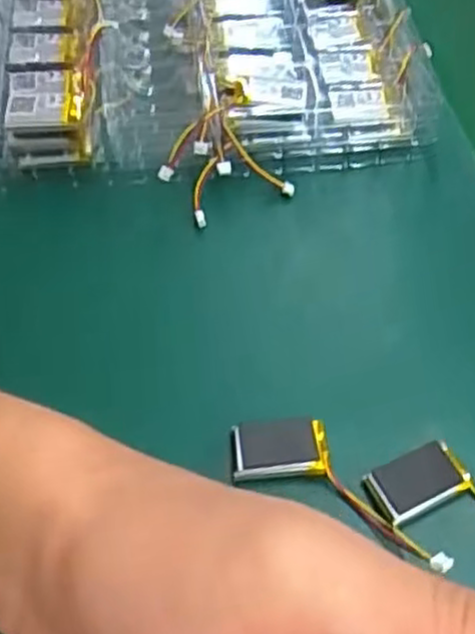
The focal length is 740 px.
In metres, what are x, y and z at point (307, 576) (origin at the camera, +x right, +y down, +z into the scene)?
(0.011, 0.042, 0.121)

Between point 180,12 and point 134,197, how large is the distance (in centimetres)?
11.1

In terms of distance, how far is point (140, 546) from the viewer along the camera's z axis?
135 mm

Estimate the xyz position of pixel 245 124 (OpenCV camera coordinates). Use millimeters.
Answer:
(3, -84, 323)

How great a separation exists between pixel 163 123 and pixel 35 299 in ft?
0.328

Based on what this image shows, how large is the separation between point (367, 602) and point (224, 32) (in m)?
0.314

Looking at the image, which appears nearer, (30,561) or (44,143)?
(30,561)

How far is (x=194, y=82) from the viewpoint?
1.156ft

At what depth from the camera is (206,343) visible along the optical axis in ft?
1.167

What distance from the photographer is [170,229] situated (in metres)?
0.328

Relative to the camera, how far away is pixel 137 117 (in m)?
0.348

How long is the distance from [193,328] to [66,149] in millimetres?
97

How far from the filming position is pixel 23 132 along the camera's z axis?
32.5cm

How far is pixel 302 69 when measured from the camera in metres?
0.335

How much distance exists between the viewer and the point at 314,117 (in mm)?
325

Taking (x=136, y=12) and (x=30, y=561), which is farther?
(x=136, y=12)

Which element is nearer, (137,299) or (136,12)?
(137,299)

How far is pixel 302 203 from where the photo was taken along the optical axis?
1.102ft

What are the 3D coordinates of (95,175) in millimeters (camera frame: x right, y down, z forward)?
(-62, -63, 334)

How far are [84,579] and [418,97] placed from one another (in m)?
0.261

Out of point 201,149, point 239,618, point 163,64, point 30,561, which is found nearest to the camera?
point 239,618

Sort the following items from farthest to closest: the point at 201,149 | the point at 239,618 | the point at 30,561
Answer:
the point at 201,149, the point at 30,561, the point at 239,618
